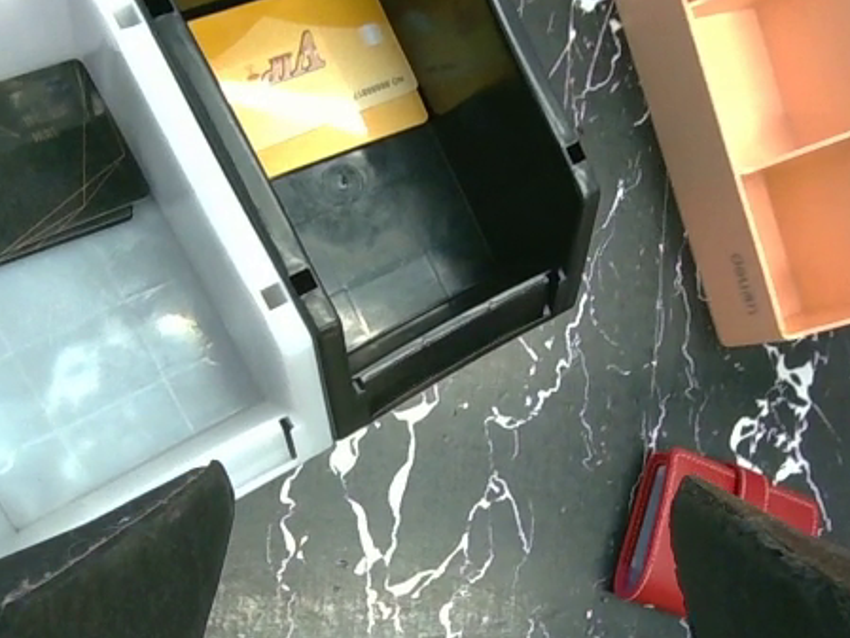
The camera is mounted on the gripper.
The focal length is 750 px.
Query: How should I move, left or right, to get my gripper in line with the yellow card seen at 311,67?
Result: left
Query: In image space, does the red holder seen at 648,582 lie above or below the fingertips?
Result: below
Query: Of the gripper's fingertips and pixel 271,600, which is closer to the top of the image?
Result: the gripper's fingertips
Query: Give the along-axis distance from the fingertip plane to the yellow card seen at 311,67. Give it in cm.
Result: 21.1 cm
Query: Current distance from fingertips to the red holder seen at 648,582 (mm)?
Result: 226 mm
